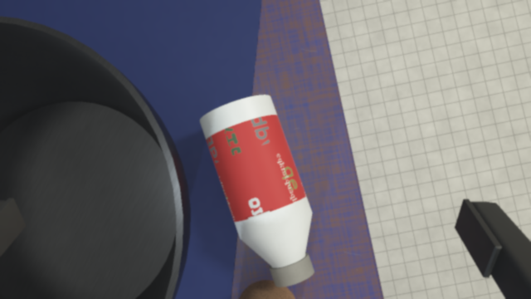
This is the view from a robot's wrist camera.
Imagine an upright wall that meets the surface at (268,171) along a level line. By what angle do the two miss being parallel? Approx. 71 deg
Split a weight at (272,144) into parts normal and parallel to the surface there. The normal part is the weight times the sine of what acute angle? Approx. 50 deg
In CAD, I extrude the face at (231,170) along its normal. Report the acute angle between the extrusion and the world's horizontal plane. Approx. 59 deg
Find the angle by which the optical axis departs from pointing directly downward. Approx. 5 deg
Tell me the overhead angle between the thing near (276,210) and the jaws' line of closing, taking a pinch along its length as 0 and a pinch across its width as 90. Approx. 71 deg
